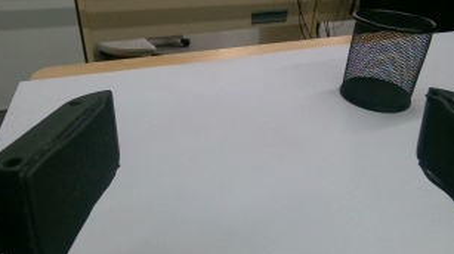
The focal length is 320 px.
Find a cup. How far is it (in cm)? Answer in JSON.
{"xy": [391, 37], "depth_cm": 32.6}
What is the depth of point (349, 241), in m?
0.208
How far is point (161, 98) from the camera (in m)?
0.373
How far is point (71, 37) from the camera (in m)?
1.324
